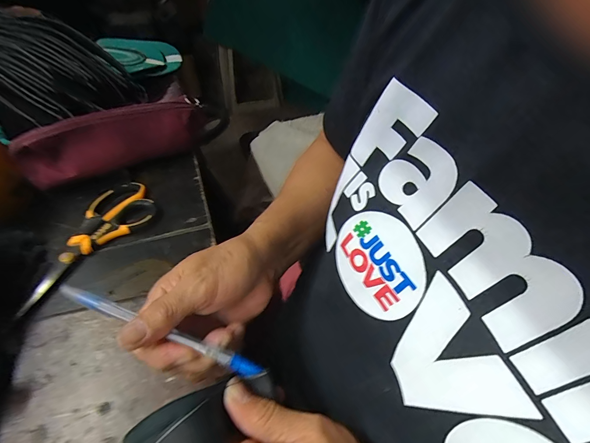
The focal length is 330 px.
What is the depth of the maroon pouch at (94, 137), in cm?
41.9
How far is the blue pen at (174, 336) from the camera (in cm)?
21.6
